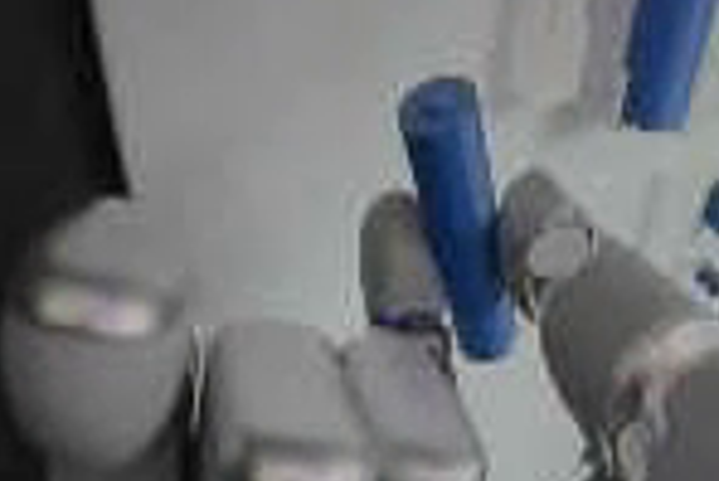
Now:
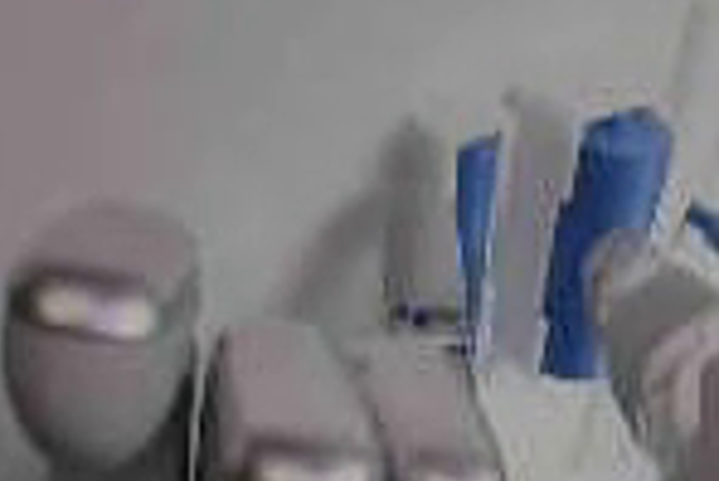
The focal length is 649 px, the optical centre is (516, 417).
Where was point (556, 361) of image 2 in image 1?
[635, 111]
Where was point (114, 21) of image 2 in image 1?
out of view
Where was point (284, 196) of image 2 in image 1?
out of view
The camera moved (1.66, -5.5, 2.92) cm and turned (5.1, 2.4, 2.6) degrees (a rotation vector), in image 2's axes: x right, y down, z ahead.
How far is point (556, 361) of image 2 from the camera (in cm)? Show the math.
Match in image 1: (635, 111)
Lens distortion: too large to triangulate
Depth ≈ 18.4 cm
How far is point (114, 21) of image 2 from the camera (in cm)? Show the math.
Match in image 1: out of view, so can't triangulate
Depth ≈ 7.8 cm
